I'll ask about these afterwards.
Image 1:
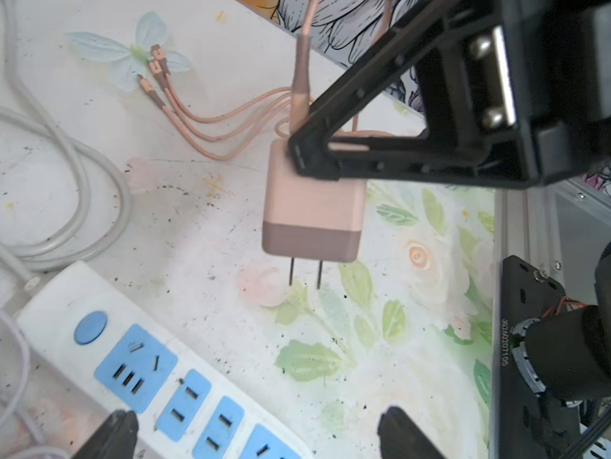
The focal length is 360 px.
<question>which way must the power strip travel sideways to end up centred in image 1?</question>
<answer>right</answer>
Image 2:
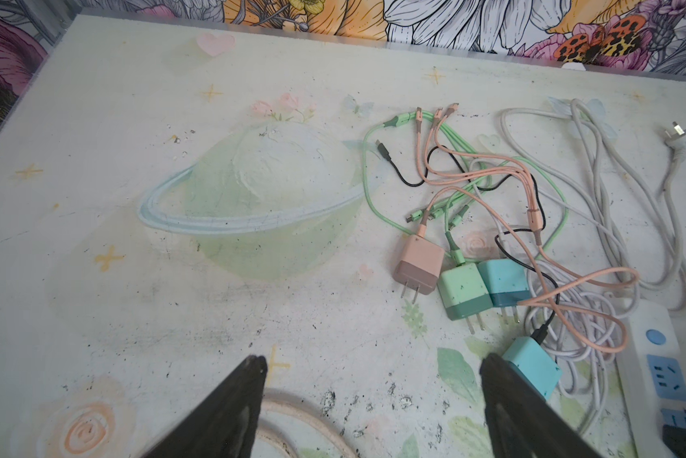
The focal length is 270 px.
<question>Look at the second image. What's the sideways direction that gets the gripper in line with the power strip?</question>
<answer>right</answer>
